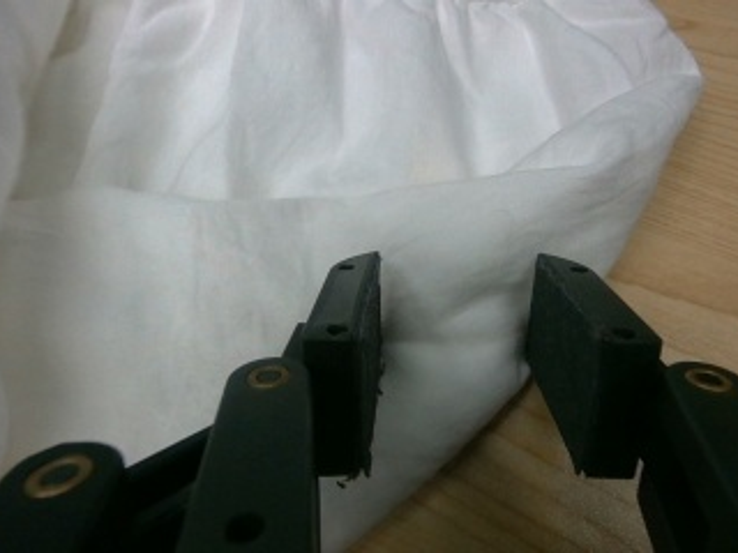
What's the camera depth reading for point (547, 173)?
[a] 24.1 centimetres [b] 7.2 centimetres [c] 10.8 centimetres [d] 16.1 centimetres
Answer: c
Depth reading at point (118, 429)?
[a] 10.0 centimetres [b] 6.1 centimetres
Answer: a
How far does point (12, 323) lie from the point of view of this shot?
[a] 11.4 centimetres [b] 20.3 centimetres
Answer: a
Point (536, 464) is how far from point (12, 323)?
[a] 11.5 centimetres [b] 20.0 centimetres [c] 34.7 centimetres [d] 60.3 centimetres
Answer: a
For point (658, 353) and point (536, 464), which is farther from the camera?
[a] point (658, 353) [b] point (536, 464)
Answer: b
